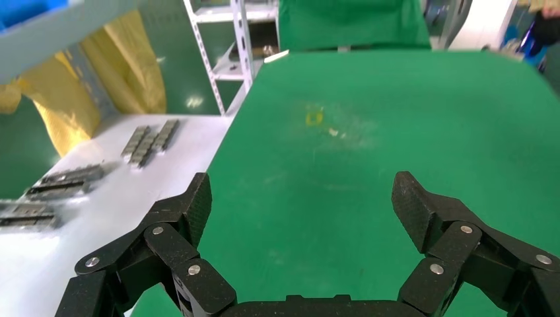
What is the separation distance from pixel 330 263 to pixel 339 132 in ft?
0.821

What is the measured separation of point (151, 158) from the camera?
0.699 meters

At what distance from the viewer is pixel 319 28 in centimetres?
125.3

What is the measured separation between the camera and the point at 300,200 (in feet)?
1.362

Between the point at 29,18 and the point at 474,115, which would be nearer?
the point at 29,18

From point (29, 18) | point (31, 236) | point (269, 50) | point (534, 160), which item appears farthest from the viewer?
point (269, 50)

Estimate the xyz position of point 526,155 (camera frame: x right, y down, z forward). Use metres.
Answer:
(0.378, -0.010, 0.437)

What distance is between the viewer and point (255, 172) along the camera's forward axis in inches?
18.22

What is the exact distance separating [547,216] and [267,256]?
35.8cm

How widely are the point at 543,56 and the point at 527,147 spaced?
2024 mm

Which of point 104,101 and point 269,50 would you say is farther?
point 269,50

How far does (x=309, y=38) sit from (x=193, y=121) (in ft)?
2.481

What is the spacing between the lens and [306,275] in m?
0.336

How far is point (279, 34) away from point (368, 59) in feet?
2.282

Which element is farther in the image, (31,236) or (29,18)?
(31,236)

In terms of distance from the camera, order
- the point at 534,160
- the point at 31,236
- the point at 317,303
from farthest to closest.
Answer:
the point at 31,236, the point at 534,160, the point at 317,303

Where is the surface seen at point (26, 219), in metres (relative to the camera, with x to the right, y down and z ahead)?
(-0.511, 0.116, 0.573)

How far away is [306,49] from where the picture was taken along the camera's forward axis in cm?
130.8

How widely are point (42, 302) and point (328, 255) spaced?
1.567 ft

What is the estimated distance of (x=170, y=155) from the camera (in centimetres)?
70.0

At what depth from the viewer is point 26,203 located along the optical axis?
0.599 meters

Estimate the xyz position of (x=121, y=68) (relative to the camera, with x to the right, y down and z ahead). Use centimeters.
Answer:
(-44.1, -26.0, 79.2)

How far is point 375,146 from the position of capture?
18.93 inches
